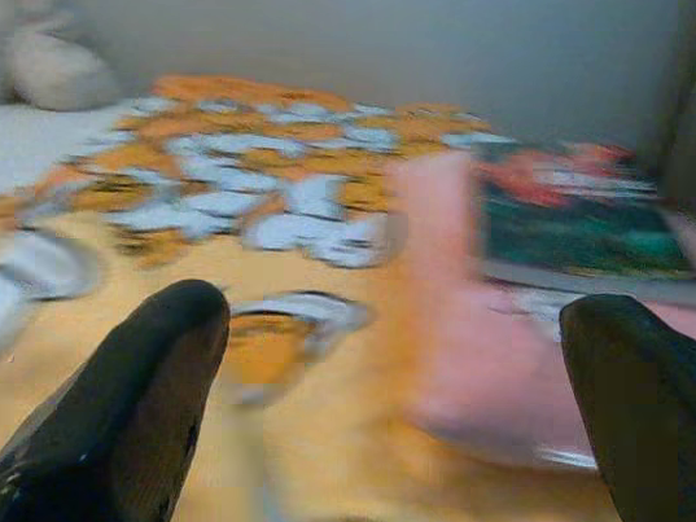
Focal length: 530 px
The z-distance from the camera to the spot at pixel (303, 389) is 37 centimeters.
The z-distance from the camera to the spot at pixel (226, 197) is 70 centimeters.
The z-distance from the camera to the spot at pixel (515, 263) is 33 centimeters.
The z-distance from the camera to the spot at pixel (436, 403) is 28 centimeters.
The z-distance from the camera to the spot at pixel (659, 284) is 32 centimeters.
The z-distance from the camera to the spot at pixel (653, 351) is 8 centimeters.
